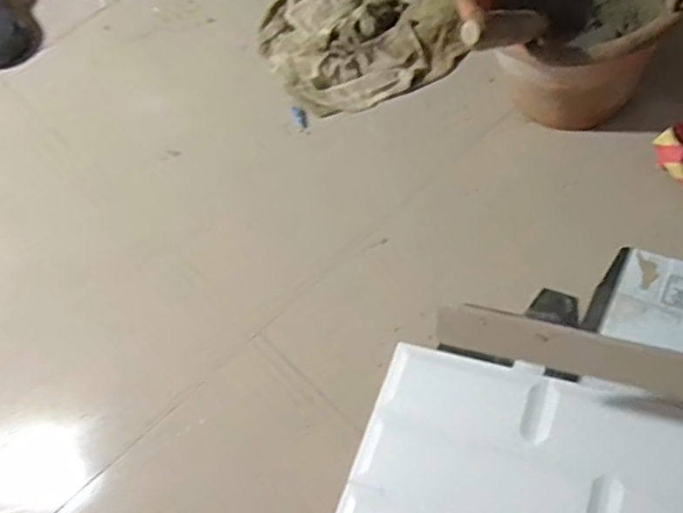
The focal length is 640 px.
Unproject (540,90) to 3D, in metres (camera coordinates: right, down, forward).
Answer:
(0.227, -0.185, 0.716)

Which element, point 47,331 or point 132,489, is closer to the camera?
point 132,489

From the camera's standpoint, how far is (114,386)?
74.2cm

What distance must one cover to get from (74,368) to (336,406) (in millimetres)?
298

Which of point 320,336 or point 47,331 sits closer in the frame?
point 320,336

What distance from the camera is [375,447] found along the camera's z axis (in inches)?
23.92

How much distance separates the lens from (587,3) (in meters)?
0.77

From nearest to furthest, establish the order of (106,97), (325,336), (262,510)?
(262,510) < (325,336) < (106,97)

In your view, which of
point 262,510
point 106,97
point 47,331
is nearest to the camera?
point 262,510

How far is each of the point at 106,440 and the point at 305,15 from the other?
59.4 centimetres

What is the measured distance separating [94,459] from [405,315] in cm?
34.5

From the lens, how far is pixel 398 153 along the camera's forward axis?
0.81 m

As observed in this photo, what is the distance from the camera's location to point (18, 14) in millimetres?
1066

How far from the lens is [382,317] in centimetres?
69.0

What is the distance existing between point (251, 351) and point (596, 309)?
14.48 inches

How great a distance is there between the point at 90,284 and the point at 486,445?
0.49 meters

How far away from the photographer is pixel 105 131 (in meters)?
0.93

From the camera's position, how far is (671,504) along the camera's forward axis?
0.50 metres

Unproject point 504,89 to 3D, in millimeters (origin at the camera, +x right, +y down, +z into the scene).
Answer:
(211, -209, 816)

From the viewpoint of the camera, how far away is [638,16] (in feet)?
2.41

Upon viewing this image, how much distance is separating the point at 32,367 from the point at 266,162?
34.6 cm

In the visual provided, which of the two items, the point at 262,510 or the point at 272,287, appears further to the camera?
the point at 272,287

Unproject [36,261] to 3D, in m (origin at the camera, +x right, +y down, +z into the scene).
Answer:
(-0.341, 0.015, 0.858)
